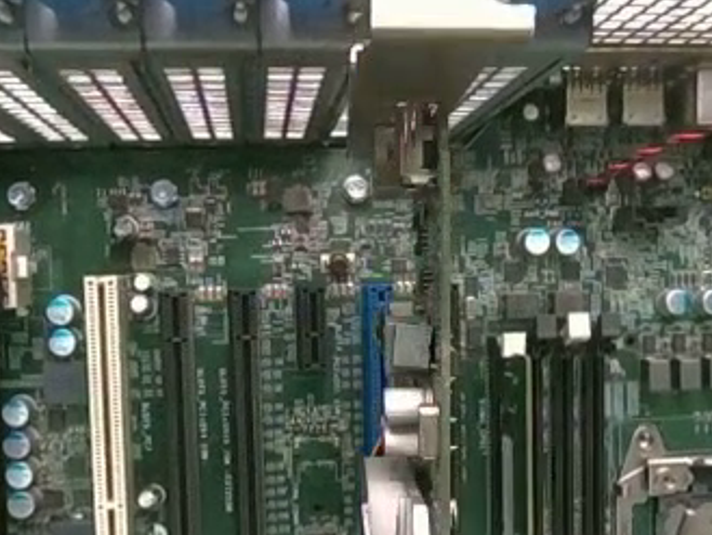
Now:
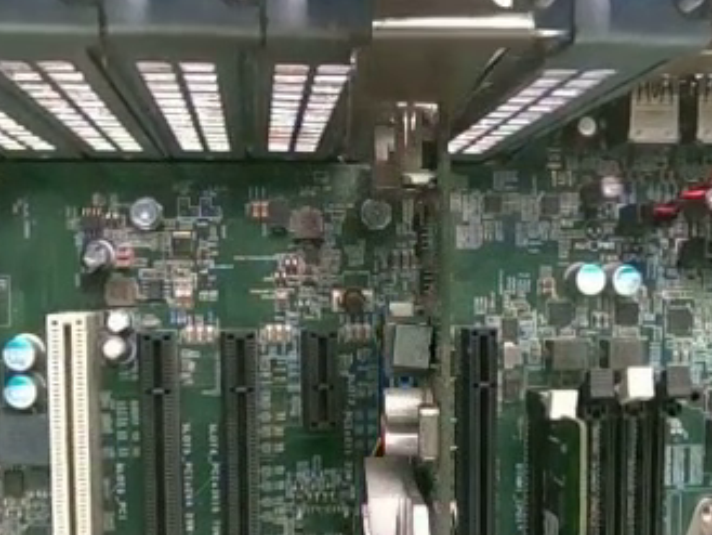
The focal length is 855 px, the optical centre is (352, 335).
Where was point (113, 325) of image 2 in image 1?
[139, 285]
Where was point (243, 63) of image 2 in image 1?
[244, 68]
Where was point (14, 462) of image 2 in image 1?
[56, 402]
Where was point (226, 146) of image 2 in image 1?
[229, 134]
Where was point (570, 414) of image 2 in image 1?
[520, 352]
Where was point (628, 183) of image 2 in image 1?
[569, 160]
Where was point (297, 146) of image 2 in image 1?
[288, 133]
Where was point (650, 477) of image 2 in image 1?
[592, 407]
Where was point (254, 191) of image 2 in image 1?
[253, 173]
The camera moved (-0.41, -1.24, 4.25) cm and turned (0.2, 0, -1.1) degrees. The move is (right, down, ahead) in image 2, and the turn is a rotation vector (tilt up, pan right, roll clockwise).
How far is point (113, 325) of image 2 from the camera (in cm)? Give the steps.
Same point in image 1: (139, 285)
Lens distortion: small
Corrected for the turn = (139, 285) rotated by (-0.2, 0, 1.1) degrees = (140, 284)
Parallax in y = 284 - 325 = -41 px
Pixels from centre = 284 - 335 = -51 px
Depth = (focal length · move down - pixels from centre · move ahead) / parallax = (855 · (-1.24) - (-51) · 4.25) / (-41) = (-1060.2 - (-216.75)) / (-41) = -843.45 / (-41) = 20.6 cm
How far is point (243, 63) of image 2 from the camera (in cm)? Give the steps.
Same point in image 1: (244, 68)
Lens distortion: small
Corrected for the turn = (244, 68) rotated by (-0.2, 0, 1.1) degrees = (249, 69)
Parallax in x = 249 - 243 = 6 px, too small to triangulate
Estimated depth ≈ 12.5 cm
